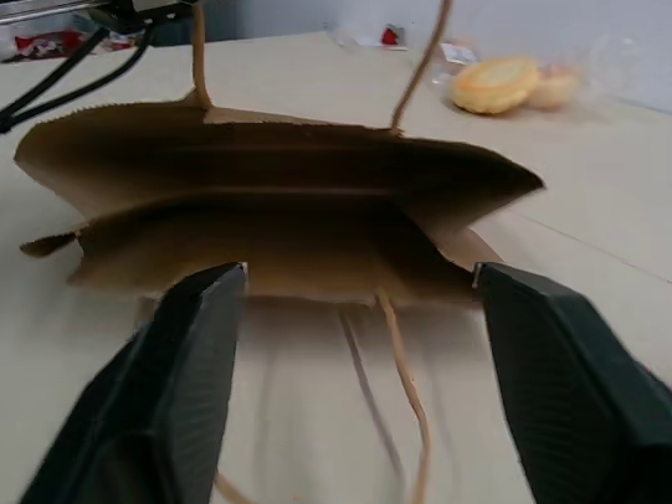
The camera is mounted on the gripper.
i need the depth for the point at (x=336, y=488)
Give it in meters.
0.177 m.

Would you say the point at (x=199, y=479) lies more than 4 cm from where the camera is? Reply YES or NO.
YES.

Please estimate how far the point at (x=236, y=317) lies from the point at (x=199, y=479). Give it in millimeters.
31 mm.

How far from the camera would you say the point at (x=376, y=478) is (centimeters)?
18.1 cm.

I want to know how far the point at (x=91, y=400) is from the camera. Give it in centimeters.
6.2 cm.

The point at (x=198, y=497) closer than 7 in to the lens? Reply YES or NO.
YES.

